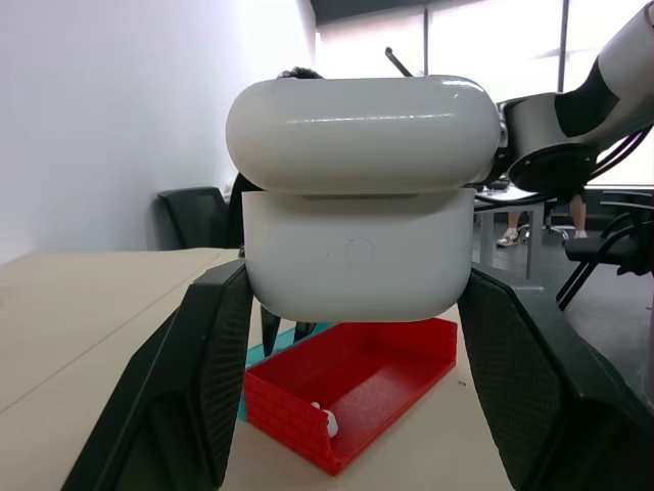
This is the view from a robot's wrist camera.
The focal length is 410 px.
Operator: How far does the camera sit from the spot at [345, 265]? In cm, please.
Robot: Maybe 8.7 cm.
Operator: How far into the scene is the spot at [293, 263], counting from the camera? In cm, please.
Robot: Looks like 8.8 cm.
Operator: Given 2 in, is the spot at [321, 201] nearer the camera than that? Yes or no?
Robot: no
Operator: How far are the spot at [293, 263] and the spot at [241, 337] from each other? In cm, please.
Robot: They're about 1.9 cm apart.
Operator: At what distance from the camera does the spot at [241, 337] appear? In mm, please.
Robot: 87 mm or so.
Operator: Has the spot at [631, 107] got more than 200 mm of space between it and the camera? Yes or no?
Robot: yes
